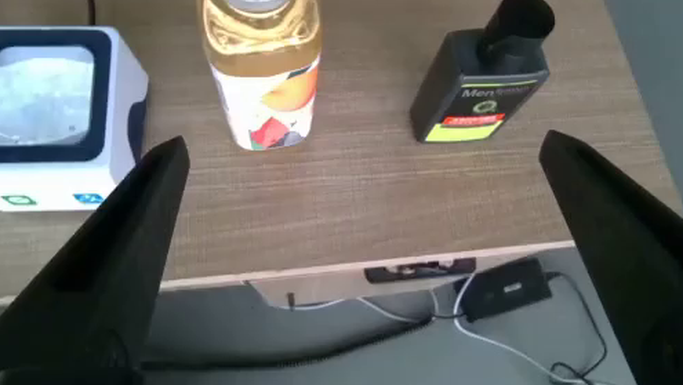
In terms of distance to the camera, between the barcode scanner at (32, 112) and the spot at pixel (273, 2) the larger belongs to the barcode scanner at (32, 112).
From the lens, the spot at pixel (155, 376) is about 93.6 cm away.
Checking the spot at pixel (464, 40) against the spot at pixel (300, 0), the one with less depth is the spot at pixel (300, 0).
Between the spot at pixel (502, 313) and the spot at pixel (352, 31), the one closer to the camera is the spot at pixel (352, 31).
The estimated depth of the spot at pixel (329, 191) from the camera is 33.3 cm.
